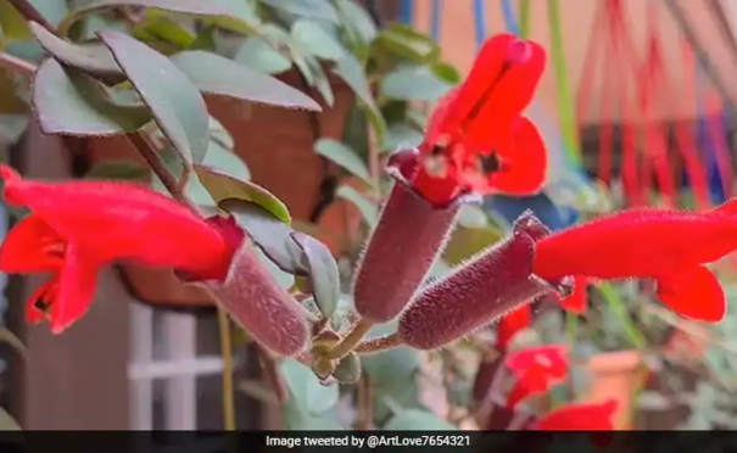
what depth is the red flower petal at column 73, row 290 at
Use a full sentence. Measured from the camera, the red flower petal at column 73, row 290 is 16.9 centimetres away.
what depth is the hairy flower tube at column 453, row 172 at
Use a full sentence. Measured from the camera, the hairy flower tube at column 453, row 172 is 17.9 centimetres away.
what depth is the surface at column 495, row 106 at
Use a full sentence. Measured from the camera, the surface at column 495, row 106 is 18.4 centimetres away.
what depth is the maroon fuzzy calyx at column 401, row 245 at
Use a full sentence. Measured from the camera, the maroon fuzzy calyx at column 401, row 245 is 19.3 centimetres away.
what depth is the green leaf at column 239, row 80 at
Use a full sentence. Measured from the camera, the green leaf at column 239, row 80 is 21.9 centimetres away.
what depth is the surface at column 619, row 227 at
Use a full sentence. Measured from the camera, the surface at column 619, row 227 is 18.6 centimetres away.
